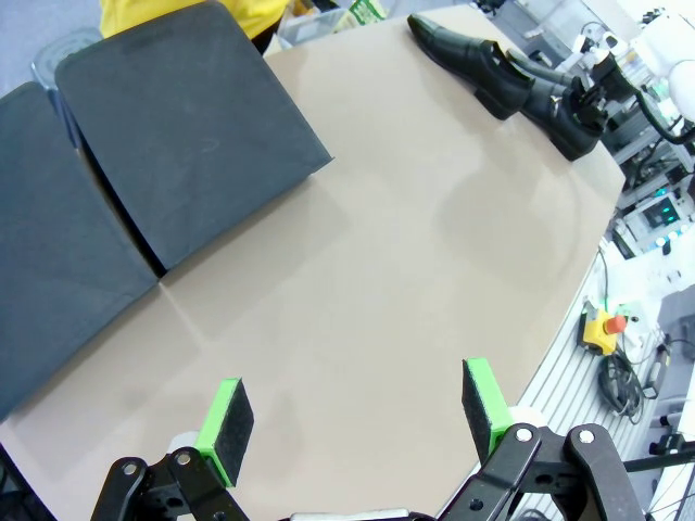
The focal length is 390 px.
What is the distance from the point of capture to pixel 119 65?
0.304 m

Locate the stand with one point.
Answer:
(163,141)

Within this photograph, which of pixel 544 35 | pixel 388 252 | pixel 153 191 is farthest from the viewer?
pixel 544 35

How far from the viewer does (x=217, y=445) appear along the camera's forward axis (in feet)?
0.336

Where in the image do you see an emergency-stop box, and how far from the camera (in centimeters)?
(608, 326), 68.7 centimeters

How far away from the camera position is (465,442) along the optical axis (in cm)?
43.0

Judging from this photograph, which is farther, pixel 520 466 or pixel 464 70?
pixel 464 70

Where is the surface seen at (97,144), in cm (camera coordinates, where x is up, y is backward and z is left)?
(11.0, -29.3, 22.8)

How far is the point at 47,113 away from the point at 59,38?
181.7cm

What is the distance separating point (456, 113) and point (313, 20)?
1558mm

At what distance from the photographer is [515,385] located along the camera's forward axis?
48.2 centimetres

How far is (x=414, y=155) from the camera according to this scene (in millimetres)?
551

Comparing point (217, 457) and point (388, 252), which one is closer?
point (217, 457)

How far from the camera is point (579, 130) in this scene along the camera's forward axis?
0.655 metres

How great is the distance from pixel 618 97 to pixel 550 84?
15.6cm

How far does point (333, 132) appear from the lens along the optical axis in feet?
1.687

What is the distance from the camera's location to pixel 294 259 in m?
0.435

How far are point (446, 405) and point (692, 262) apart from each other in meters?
0.643

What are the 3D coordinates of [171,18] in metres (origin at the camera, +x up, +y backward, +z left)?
(0.268, -0.336, 0.194)
